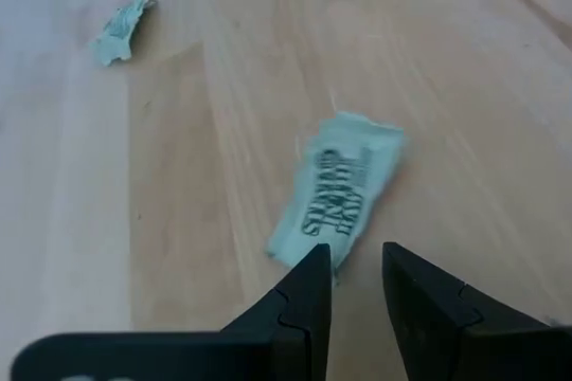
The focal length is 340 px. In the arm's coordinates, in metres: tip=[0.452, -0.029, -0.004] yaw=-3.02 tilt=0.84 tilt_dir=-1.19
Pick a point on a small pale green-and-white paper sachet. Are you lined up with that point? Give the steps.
Small pale green-and-white paper sachet: at (340, 189)
Going straight down, the gripper lands at: (355, 257)
Offset right in the picture: about -0.003 m
Offset up in the picture: about 0.023 m
Picture right, in the arm's axes = (cos(yaw), sin(yaw)) = (cos(-3.02), sin(-3.02)) = (-0.993, -0.121)
Picture up, in the arm's axes = (-sin(yaw), cos(yaw)) = (0.121, -0.993)
Move = offset right * picture right + offset up * picture up = -0.003 * (-0.993, -0.121) + 0.023 * (0.121, -0.993) = (0.006, -0.022) m
Target = tip + move = (0.452, -0.029) + (0.006, -0.022) = (0.458, -0.051) m
Distance to move = sqrt(0.006^2 + (-0.022)^2) = 0.023 m
Lined up (within 0.02 m)? 0.023 >= 0.02, so no
